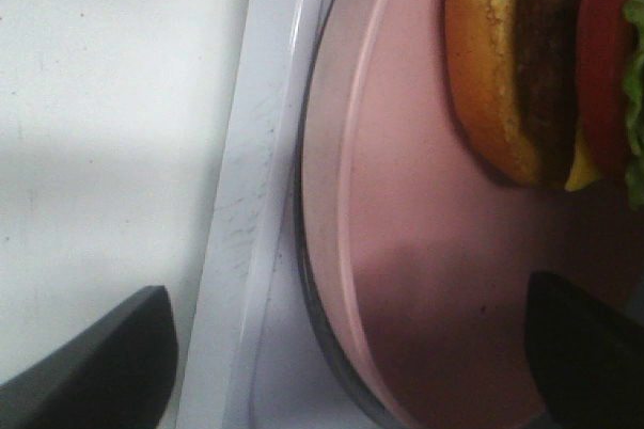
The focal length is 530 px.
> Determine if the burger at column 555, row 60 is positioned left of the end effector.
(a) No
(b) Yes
(a)
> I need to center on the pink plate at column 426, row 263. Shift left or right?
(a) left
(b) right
(b)
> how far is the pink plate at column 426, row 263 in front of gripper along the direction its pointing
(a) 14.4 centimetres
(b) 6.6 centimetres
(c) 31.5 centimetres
(b)
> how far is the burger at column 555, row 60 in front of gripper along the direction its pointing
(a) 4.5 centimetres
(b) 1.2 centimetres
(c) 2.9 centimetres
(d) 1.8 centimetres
(a)
